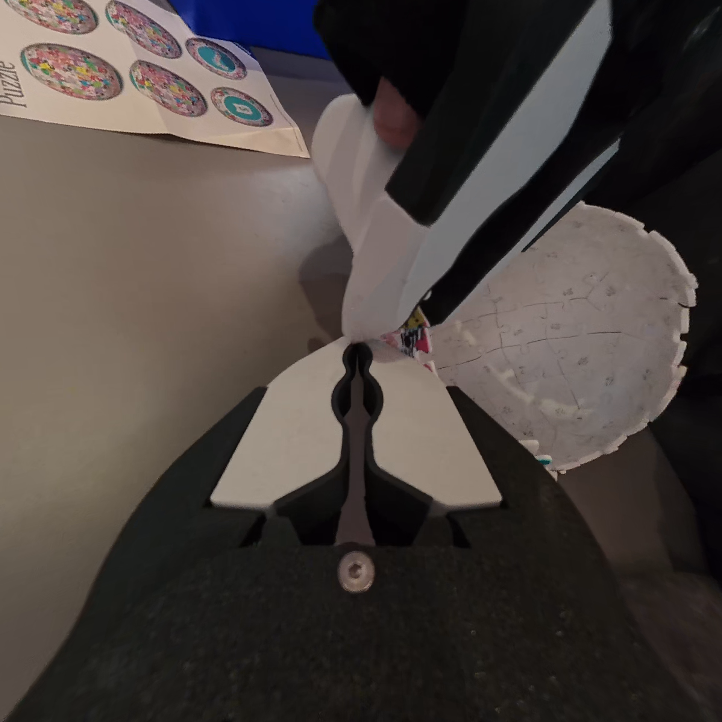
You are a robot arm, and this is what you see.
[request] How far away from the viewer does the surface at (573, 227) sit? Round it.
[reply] 6 in
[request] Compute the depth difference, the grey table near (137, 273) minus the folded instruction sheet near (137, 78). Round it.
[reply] -2 in
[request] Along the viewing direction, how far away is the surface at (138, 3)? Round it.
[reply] 9 in
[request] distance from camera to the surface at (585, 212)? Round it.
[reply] 5 in
